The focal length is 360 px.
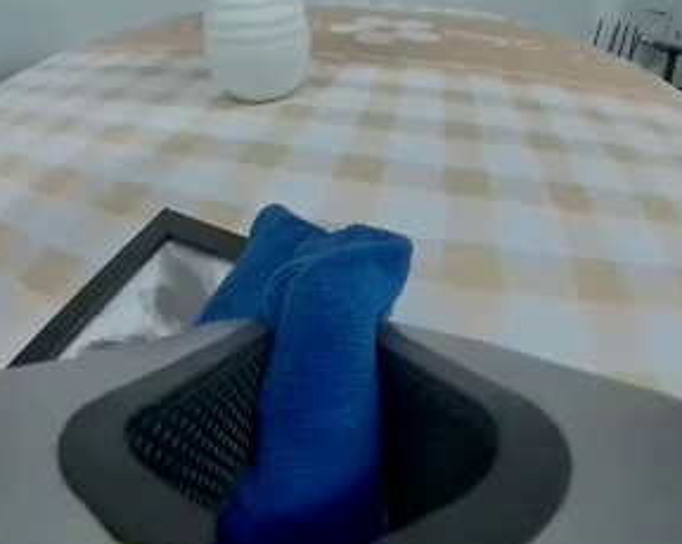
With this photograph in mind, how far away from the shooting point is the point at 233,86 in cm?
27.7

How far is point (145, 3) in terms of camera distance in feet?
2.645

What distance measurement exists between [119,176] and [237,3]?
0.537 feet

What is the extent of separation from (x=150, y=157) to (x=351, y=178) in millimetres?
152

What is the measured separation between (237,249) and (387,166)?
11.8cm

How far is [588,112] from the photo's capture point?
0.287 meters

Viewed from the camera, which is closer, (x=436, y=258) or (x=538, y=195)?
(x=436, y=258)

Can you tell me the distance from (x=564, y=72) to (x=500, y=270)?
36.2 cm

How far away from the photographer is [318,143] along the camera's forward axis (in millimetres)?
249

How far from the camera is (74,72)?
0.361 meters

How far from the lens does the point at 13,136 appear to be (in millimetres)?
256

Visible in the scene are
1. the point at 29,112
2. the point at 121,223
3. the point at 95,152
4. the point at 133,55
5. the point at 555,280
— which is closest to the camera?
the point at 555,280

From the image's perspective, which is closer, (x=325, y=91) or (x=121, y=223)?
(x=121, y=223)

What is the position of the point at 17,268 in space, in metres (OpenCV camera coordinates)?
(-0.183, 0.012, 0.167)

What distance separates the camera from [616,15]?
51.32 inches

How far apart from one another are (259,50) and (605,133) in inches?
12.40

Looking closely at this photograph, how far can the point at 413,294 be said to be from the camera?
0.171 metres

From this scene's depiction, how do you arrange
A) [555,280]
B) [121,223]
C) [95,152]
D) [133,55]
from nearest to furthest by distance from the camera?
[555,280], [121,223], [95,152], [133,55]

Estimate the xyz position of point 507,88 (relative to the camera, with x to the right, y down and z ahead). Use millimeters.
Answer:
(179, -180, 317)

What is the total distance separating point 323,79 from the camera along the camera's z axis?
0.327 metres

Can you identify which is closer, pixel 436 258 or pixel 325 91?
pixel 436 258

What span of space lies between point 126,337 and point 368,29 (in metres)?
0.528

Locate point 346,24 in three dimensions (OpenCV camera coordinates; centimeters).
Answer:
(1.2, -39.4, 48.0)
